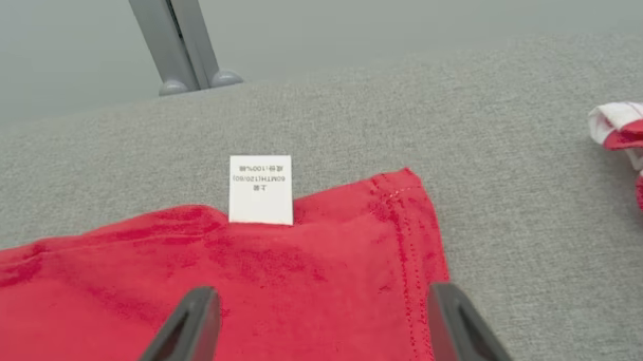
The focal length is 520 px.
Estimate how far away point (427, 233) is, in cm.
20.1
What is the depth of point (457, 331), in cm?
8.9
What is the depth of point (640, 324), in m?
0.17
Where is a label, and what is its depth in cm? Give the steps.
Pixel: (262, 172)
Edges: (260, 156), (260, 222)
Size in the image = 222 - 156 = 66 px
True size ~ 2.9 cm
Depth = focal length * true size / size in the image = 520 * 2.9 / 66 = 22.8 cm
